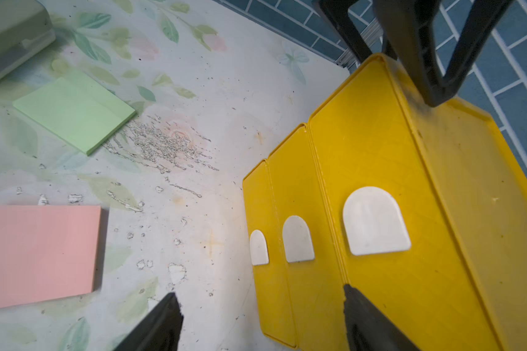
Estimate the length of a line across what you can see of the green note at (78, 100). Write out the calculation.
True span ≈ 7.7 cm
Edges: (55, 133), (93, 80)
Span in the image = √((93 - 55)² + (133 - 80)²) = 65 px
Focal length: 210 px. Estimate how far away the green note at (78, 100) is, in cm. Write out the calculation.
Depth = focal length · true span / span in the image = 210 · 7.7 / 65 = 24.9 cm
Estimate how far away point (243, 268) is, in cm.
27.6
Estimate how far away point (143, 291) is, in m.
0.217
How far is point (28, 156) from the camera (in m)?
0.210
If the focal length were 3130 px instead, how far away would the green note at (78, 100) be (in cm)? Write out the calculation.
Depth = focal length · true span / span in the image = 3130 · 7.7 / 65 = 370.8 cm
